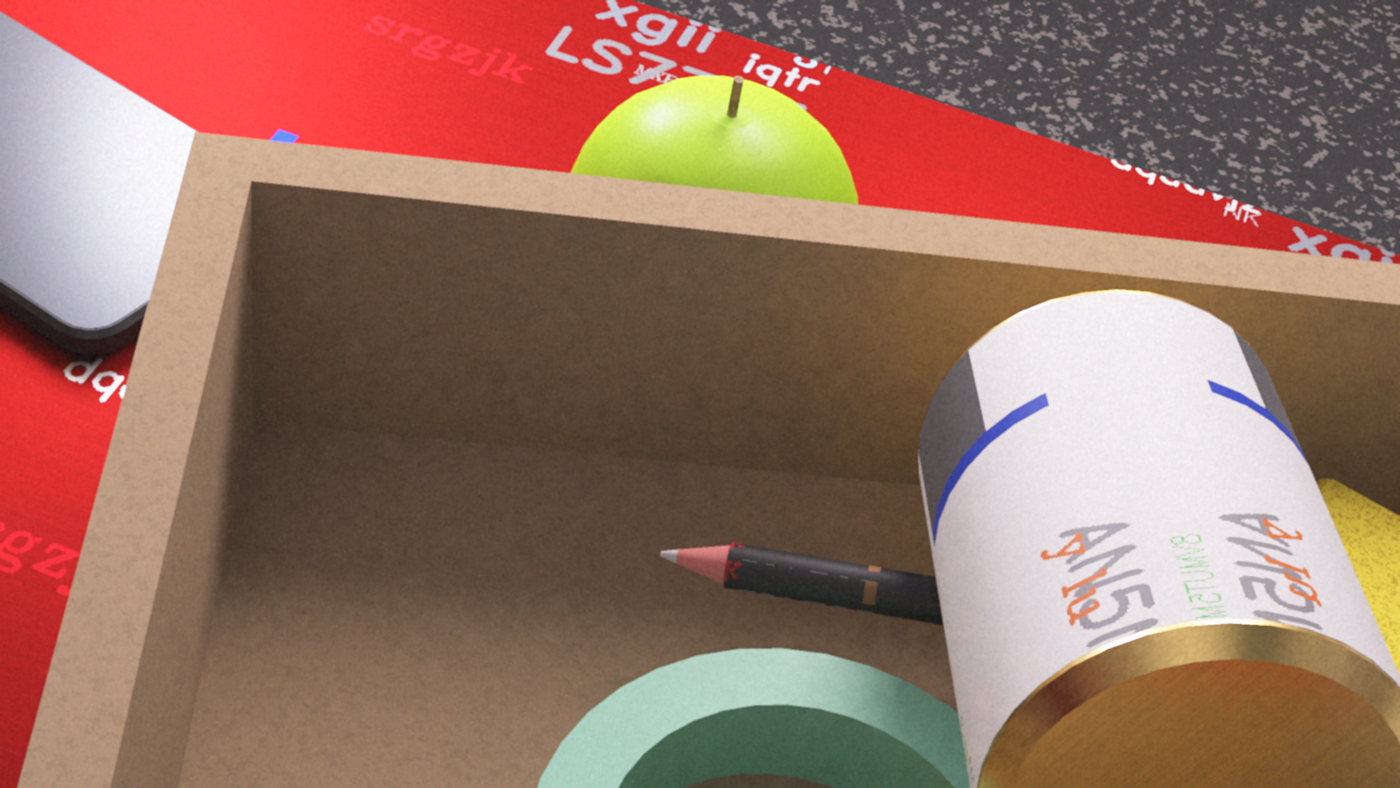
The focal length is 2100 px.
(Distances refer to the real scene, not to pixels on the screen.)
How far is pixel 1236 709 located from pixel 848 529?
165 mm

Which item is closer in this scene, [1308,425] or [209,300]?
[209,300]

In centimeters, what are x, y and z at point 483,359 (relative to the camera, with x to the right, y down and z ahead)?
(-4.9, -0.8, 47.1)

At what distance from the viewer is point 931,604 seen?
0.430 m

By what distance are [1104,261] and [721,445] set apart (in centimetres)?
9.9

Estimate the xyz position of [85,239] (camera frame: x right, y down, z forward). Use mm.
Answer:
(-150, -38, 512)

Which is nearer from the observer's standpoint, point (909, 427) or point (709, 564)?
point (709, 564)

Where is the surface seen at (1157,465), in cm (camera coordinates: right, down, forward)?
(7.9, 1.2, 36.3)

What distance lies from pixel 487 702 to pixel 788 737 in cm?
6.4

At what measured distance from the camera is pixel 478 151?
57.1 centimetres

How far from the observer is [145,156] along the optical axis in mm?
537

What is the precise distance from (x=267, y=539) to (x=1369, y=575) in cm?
23.9

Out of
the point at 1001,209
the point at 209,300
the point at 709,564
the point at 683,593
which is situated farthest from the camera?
the point at 1001,209

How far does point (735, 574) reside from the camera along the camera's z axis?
0.436 metres

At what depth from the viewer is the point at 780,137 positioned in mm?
488

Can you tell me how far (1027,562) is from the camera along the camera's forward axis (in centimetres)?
35.8

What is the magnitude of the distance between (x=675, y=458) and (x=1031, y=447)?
0.132 m

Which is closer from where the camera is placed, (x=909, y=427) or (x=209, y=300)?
(x=209, y=300)

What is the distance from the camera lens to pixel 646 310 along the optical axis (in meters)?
0.461

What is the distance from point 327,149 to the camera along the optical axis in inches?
17.54

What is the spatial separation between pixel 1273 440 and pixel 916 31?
1.570 meters

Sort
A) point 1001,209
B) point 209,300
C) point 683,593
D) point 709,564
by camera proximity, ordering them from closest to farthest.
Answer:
1. point 209,300
2. point 709,564
3. point 683,593
4. point 1001,209

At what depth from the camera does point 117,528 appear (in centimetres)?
36.5
